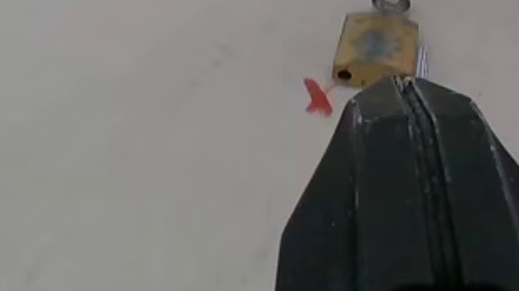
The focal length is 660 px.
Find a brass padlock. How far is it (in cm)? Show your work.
Pixel: (379, 40)
Endpoints: (340, 37), (419, 37)
Size in pixels = 419 - 340 = 79 px
Actual size ≈ 2.2 cm
Depth = focal length · actual size / size in pixels = 660 · 2.2 / 79 = 18.4 cm
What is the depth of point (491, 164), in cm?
6.9
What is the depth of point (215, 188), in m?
0.166
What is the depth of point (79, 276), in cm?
15.1
